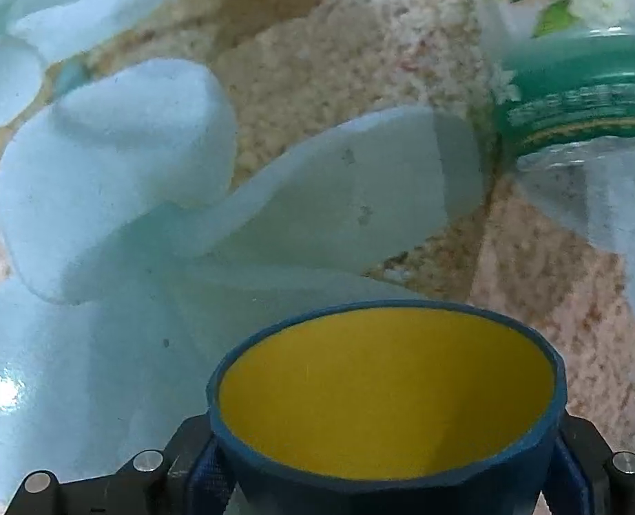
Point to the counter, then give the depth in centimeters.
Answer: (293,38), 12.8 cm
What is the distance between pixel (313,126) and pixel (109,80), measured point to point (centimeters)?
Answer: 7.2 cm
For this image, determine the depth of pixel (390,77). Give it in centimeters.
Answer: 13.4 cm
